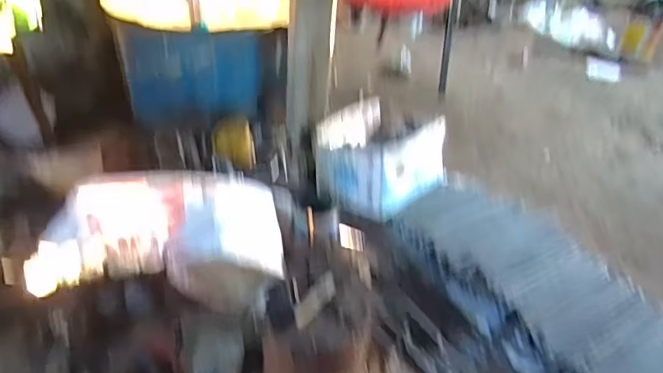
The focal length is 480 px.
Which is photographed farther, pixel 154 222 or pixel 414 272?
pixel 414 272

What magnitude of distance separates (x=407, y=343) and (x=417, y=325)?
5.2 cm

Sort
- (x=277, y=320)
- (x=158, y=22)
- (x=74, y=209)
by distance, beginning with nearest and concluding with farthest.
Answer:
(x=277, y=320) → (x=74, y=209) → (x=158, y=22)

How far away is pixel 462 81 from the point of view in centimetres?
226.9

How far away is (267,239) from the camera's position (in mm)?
1017

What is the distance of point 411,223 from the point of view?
1.236 meters

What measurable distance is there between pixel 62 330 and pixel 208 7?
946 mm

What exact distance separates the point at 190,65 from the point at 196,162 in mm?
301

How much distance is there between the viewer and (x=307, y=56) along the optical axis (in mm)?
1241

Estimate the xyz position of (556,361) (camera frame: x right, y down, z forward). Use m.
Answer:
(0.438, 0.341, 0.930)

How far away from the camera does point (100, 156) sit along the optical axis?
1.326 m

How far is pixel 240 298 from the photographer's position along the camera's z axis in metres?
0.892

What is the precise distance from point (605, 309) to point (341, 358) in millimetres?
626

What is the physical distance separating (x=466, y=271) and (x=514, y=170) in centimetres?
62.9

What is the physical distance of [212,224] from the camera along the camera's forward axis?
3.066 ft

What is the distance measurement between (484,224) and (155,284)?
2.556ft

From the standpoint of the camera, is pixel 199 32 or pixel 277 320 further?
pixel 199 32

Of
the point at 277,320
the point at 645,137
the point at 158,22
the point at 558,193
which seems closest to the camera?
the point at 277,320

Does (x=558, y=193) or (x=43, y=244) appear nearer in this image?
(x=43, y=244)

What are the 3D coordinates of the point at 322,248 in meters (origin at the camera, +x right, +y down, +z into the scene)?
(-0.017, 0.117, 0.901)

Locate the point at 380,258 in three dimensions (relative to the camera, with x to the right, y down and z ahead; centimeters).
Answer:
(12.1, 18.0, 119.2)

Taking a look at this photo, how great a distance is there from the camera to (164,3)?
1306 millimetres

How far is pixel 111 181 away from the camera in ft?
3.133
